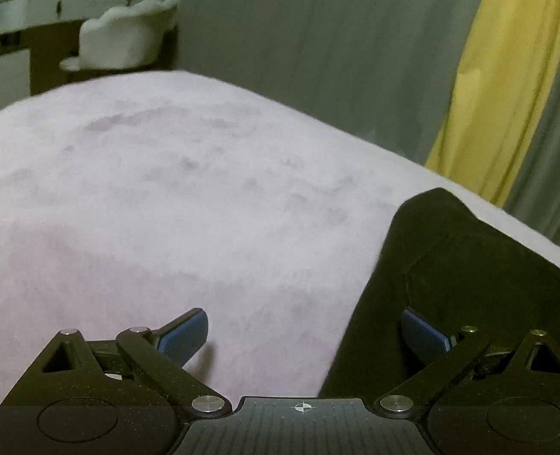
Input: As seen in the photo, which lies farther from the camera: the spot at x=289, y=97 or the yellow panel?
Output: the spot at x=289, y=97
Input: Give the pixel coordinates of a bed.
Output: x=151, y=207
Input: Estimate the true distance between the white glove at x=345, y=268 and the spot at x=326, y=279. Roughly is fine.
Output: no white glove in this image
